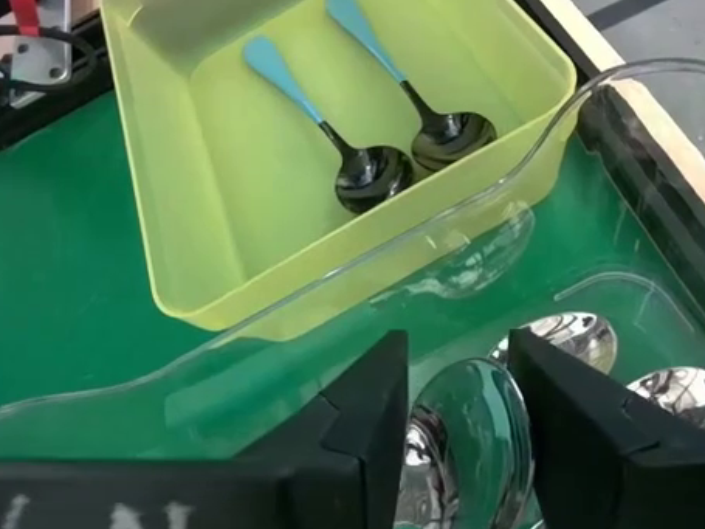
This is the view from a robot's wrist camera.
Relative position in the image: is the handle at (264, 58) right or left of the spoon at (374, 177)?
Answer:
Left
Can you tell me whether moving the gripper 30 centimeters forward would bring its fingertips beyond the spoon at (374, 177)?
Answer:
Yes
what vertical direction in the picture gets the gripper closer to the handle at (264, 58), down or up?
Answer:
Up
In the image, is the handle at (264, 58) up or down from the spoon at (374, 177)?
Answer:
Up
